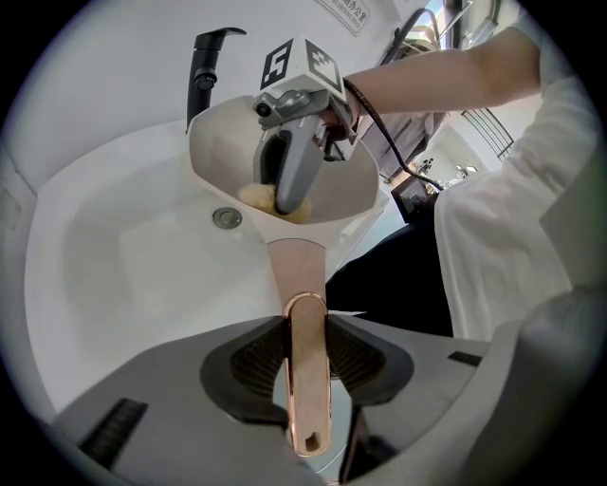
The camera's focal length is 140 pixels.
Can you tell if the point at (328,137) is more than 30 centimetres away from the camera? no
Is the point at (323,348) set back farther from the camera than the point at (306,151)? no
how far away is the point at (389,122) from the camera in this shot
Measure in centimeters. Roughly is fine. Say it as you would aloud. fifty-five centimetres
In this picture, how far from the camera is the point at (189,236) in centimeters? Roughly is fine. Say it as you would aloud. twenty-one centimetres
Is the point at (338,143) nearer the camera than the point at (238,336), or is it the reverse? the point at (238,336)
